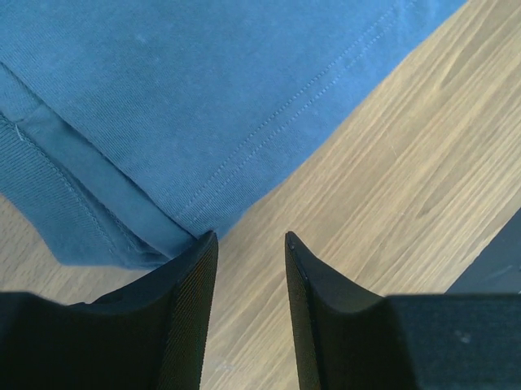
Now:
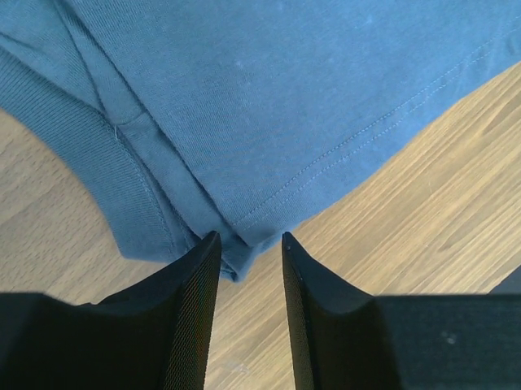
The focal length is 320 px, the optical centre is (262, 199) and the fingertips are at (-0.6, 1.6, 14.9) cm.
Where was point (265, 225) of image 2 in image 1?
[213, 213]
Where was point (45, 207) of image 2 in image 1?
out of view
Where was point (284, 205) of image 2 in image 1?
[227, 187]
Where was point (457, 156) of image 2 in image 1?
[418, 114]
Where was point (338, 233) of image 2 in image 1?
[301, 211]
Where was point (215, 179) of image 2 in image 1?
[142, 169]
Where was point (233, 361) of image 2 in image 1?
[214, 359]
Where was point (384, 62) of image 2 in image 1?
[307, 17]
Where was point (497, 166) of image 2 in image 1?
[464, 120]
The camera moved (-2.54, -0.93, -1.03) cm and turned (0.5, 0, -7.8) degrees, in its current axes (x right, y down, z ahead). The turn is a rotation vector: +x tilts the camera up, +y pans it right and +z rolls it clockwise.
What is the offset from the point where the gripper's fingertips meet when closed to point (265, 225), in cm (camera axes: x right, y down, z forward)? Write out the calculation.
Match in image 1: (213, 213)
Lens distortion: small
Without the rotation = (213, 213) rotated by (-0.5, 0, 7.8) degrees = (211, 209)
Shift in x = 211 - 265 = -54 px
Pixels from centre = 211 - 262 = -51 px
Depth = (focal length * move right - pixels from centre * move ahead) / shift = (320 * (-2.54) - (-51) * (-1.03)) / (-54) = (-812.8 - 52.53) / (-54) = -865.33 / (-54) = 16.0 cm
Right of the camera = (x - centre x) * depth / focal length = (265 - 262) * 16.0 / 320 = 0.1 cm
Down from the camera = (y - centre y) * depth / focal length = (225 - 199) * 16.0 / 320 = 1.3 cm
Offset = (right, down, depth) - fingertips = (0.1, 1.3, 16.0) - (-0.6, 1.6, 14.9) = (0.7, -0.3, 1.1) cm
Would the fingertips close on that exact spot? maybe
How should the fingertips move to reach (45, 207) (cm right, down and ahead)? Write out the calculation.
Match in image 1: out of view, so can't triangulate
Estimated depth ≈ 13.1 cm
Right of the camera = (x - centre x) * depth / focal length = (45 - 262) * 13.1 / 320 = -8.9 cm
Down from the camera = (y - centre y) * depth / focal length = (207 - 199) * 13.1 / 320 = 0.3 cm
Offset = (right, down, depth) - fingertips = (-8.9, 0.3, 13.1) - (-0.6, 1.6, 14.9) = (-8.3, -1.3, -1.8) cm
Would the fingertips close on that exact spot? no
